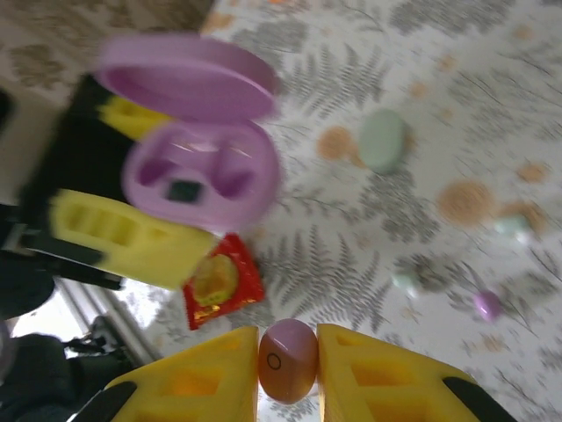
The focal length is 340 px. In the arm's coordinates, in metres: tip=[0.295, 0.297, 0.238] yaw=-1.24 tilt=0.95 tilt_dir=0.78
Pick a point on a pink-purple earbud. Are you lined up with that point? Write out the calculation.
Pink-purple earbud: pixel (287, 362)
Spot straight below the gripper: (287, 341)
Offset right in the image ≈ 0.005 m
Offset up in the image ≈ -0.005 m
Image right, in the arm's axes = (cos(yaw), sin(yaw)) = (cos(-1.24), sin(-1.24)) = (0.325, -0.946)
Image up, in the arm's axes = (-sin(yaw), cos(yaw)) = (0.946, 0.325)
Move = offset right × image right + offset up × image up = 0.005 × (0.325, -0.946) + (-0.005) × (0.946, 0.325) = (-0.003, -0.006) m
Target = tip + move = (0.295, 0.297) + (-0.003, -0.006) = (0.292, 0.291) m
Distance to move = √((-0.003)² + (-0.006)²) = 0.007 m
Lined up (within 0.02 m)? 0.007 < 0.02, so yes
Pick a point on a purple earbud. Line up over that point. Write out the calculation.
Purple earbud: pixel (486, 304)
Spot straight below the gripper: (287, 341)
Offset right in the image ≈ 0.042 m
Offset up in the image ≈ 0.025 m
Image right, in the arm's axes = (cos(yaw), sin(yaw)) = (cos(-1.24), sin(-1.24)) = (0.325, -0.946)
Image up, in the arm's axes = (-sin(yaw), cos(yaw)) = (0.946, 0.325)
Move = offset right × image right + offset up × image up = 0.042 × (0.325, -0.946) + 0.025 × (0.946, 0.325) = (0.037, -0.032) m
Target = tip + move = (0.295, 0.297) + (0.037, -0.032) = (0.332, 0.265) m
Distance to move = √(0.037² + (-0.032)²) = 0.049 m
Lined up already (within 0.02 m)? 0.049 ≥ 0.02, so no
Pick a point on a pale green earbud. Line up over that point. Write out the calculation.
Pale green earbud: pixel (406, 281)
Spot straight below the gripper: (287, 341)
Offset right in the image ≈ -0.012 m, ignoring height (the point only appears right of the landing spot because of the viewpoint)
Offset up in the image ≈ 0.048 m
Image right, in the arm's axes = (cos(yaw), sin(yaw)) = (cos(-1.24), sin(-1.24)) = (0.325, -0.946)
Image up, in the arm's axes = (-sin(yaw), cos(yaw)) = (0.946, 0.325)
Move = offset right × image right + offset up × image up = -0.012 × (0.325, -0.946) + 0.048 × (0.946, 0.325) = (0.042, 0.027) m
Target = tip + move = (0.295, 0.297) + (0.042, 0.027) = (0.337, 0.324) m
Distance to move = √(0.042² + 0.027²) = 0.050 m
Lined up already (within 0.02 m)? 0.050 ≥ 0.02, so no
